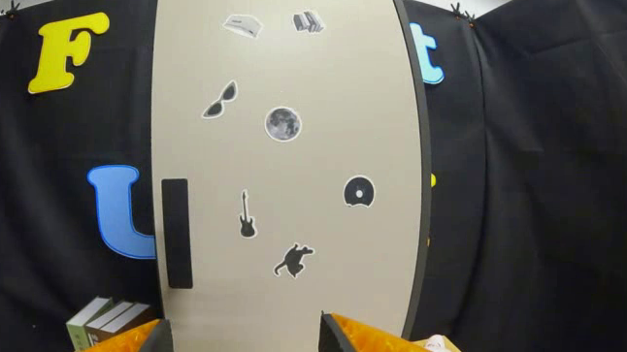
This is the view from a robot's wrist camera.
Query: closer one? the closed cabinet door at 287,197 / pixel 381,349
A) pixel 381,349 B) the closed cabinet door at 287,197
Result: A)
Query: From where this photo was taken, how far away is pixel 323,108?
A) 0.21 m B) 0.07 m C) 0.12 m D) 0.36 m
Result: D)
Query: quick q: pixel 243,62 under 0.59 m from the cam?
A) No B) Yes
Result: B)
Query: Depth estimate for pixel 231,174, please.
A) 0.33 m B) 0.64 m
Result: A)
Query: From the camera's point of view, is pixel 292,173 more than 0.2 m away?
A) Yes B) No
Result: A)
